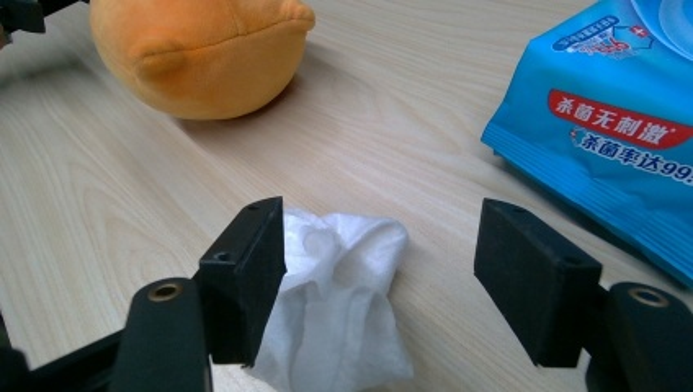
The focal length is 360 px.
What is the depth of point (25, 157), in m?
0.284
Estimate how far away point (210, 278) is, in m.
0.068
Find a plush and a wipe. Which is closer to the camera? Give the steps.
Plush: at (203, 54), depth ≈ 19.5 cm
Wipe: at (330, 347), depth ≈ 11.4 cm
Compare the depths: 11.4 < 19.5
Answer: wipe
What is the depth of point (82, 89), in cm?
33.8
